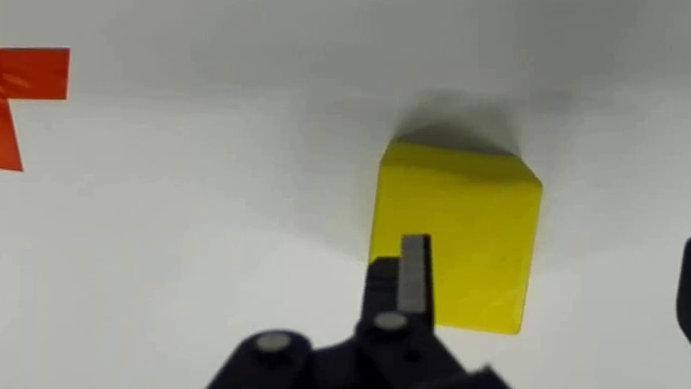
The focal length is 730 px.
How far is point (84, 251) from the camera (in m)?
0.276
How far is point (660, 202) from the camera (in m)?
0.269
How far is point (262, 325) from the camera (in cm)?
28.1
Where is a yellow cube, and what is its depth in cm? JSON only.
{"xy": [458, 196], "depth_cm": 21.9}
